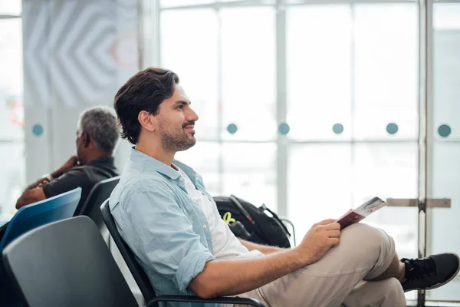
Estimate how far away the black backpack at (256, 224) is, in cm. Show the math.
Endpoints: (213, 197), (290, 246)
Physical size ≈ 45.8 cm
Apparent size = √((290 - 213)² + (246 - 197)²) = 91 px
Focal length ≈ 530 px
Depth = focal length × physical size / apparent size = 530 × 45.8 / 91 = 266.7 cm
